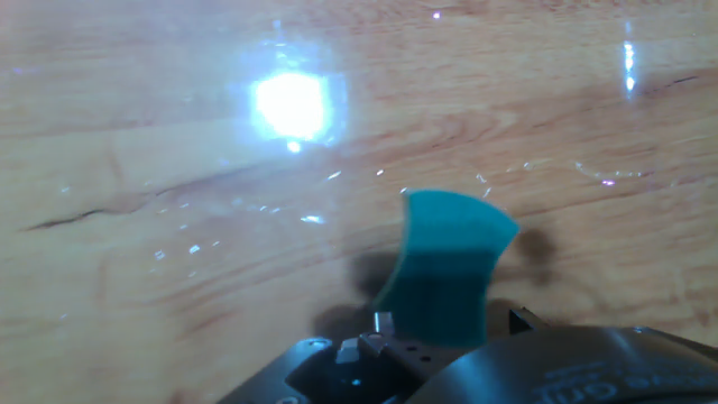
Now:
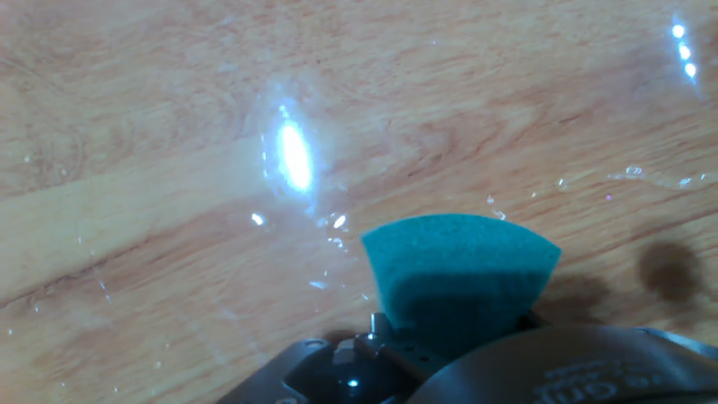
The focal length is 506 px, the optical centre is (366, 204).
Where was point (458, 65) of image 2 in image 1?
[474, 80]
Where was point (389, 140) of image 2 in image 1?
[424, 122]
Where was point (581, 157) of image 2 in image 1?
[541, 150]
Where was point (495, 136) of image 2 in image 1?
[490, 129]
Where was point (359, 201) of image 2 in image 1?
[399, 158]
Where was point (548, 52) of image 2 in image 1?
[532, 80]
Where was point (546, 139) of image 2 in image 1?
[522, 136]
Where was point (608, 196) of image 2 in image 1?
[554, 177]
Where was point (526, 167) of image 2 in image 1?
[506, 152]
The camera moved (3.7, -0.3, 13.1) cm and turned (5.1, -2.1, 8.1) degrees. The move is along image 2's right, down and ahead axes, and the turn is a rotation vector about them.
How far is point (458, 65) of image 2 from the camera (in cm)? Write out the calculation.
Match in image 1: (474, 80)
Lens distortion: small
With the camera's turn undone = (474, 80) rotated by (-5.1, 2.1, -8.1) degrees = (476, 111)
Shift in y = 111 - 65 = 46 px
Pixels from centre = 111 - 204 = -93 px
Depth = (focal length * move down - pixels from centre * move ahead) / shift = (506 * (-0.3) - (-93) * 13.1) / 46 = (-151.8 - (-1218.3)) / 46 = 1066.5 / 46 = 23.2 cm
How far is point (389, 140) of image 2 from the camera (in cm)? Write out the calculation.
Match in image 1: (424, 122)
Lens distortion: small
With the camera's turn undone = (424, 122) rotated by (-5.1, 2.1, -8.1) degrees = (433, 159)
Shift in x = 433 - 389 = 44 px
Pixels from centre = 433 - 366 = 67 px
Depth = (focal length * move right - pixels from centre * move ahead) / shift = (506 * 3.7 - 67 * 13.1) / 44 = (1872.2 - 877.7) / 44 = 994.5 / 44 = 22.6 cm
